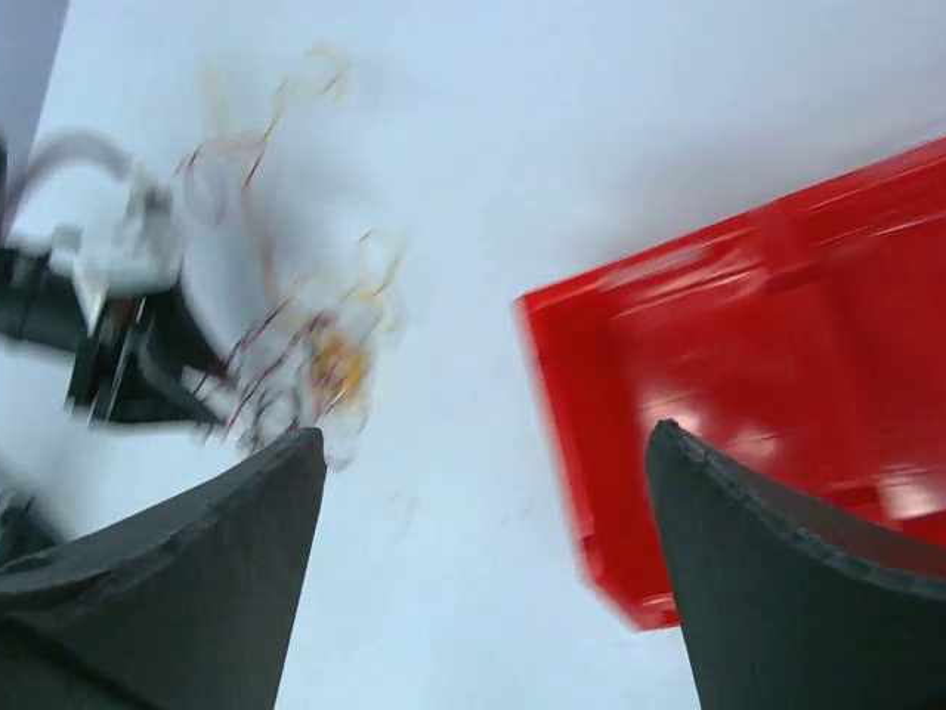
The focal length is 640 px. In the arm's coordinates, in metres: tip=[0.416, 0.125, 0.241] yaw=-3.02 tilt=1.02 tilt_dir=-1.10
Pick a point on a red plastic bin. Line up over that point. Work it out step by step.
Red plastic bin: pixel (865, 332)
Spot straight below the gripper: (694, 409)
Gap right in the image ≈ 0.082 m
Gap up in the image ≈ 0.038 m
Image right, in the arm's axes = (cos(yaw), sin(yaw)) = (cos(-3.02), sin(-3.02)) = (-0.993, -0.121)
Image up, in the arm's axes = (-sin(yaw), cos(yaw)) = (0.121, -0.993)
Move = gap right * image right + gap up * image up = 0.082 * (-0.993, -0.121) + 0.038 * (0.121, -0.993) = (-0.077, -0.048) m
New position = tip + move = (0.416, 0.125) + (-0.077, -0.048) = (0.339, 0.077) m
Distance to move = sqrt((-0.077)^2 + (-0.048)^2) = 0.091 m
Lined up to begin with (within 0.02 m)? 0.091 >= 0.02, so no
